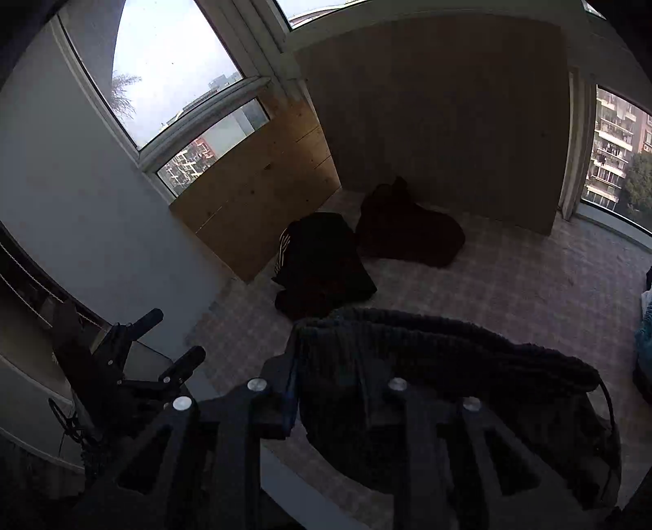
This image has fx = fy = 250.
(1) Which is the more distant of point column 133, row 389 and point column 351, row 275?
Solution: point column 351, row 275
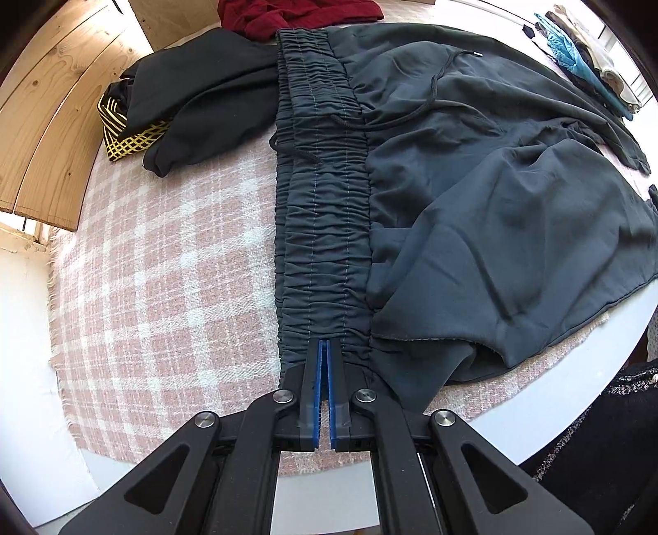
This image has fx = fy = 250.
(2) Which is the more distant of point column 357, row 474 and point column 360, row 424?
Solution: point column 357, row 474
